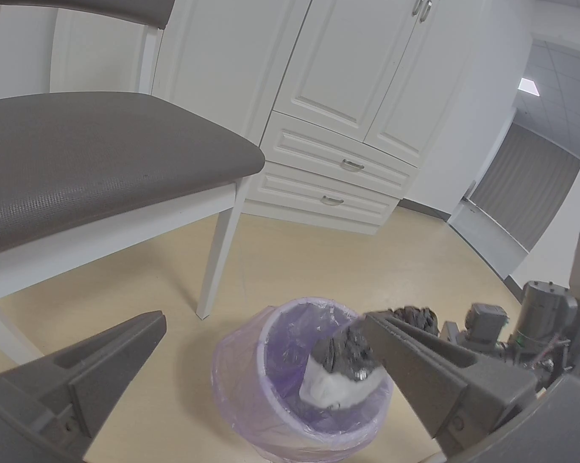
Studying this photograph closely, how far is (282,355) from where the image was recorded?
1.248ft

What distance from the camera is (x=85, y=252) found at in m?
0.141

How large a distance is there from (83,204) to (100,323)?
457mm

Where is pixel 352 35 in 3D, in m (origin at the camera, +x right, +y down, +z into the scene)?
(0.233, -0.645, 0.556)

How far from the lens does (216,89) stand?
0.577 m

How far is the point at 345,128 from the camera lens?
77.5cm

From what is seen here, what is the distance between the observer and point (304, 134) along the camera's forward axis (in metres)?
0.750

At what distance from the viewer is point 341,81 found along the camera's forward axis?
2.158 feet

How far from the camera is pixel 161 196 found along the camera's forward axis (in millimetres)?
164

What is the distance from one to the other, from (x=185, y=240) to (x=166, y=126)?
51.9cm

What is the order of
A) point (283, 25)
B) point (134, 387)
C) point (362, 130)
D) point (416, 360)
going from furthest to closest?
point (362, 130) > point (283, 25) > point (134, 387) > point (416, 360)

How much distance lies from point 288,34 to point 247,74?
18.4 centimetres

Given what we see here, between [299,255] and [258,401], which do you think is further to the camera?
[299,255]

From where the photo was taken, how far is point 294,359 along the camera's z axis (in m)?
0.395

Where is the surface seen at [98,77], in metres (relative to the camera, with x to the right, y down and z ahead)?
(-0.591, -0.477, 0.423)

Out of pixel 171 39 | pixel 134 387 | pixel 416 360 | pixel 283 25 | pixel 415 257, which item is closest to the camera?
pixel 416 360

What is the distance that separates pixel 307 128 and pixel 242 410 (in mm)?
793

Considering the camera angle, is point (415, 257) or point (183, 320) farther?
point (415, 257)

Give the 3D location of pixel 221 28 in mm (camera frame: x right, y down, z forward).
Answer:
(-186, -593, 457)

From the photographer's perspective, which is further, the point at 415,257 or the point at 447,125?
the point at 447,125

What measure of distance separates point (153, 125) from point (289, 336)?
39.9 cm

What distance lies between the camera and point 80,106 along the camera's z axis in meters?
0.190

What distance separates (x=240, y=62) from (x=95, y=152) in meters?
0.611
